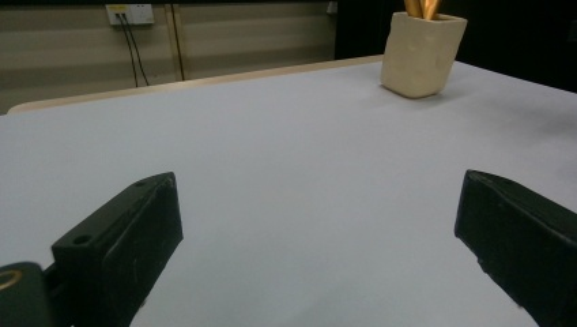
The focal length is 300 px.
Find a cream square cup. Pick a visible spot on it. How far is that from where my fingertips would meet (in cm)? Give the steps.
Where the fingertips would meet: pixel (314, 183), depth ≈ 11.4 cm
Cream square cup: pixel (423, 56), depth ≈ 40.4 cm
Ahead = object depth − fingertip depth = 40.4 − 11.4 = 29.0 cm
Right of the fingertips ≈ 17.6 cm
Down from the fingertips ≈ -15.5 cm
Straight-line distance = √(ahead² + right² + down²) = √(29.0² + 17.6² + (-15.5)²) = 37.3 cm
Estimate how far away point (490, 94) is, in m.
0.476
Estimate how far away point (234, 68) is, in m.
1.613
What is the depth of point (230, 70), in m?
1.604
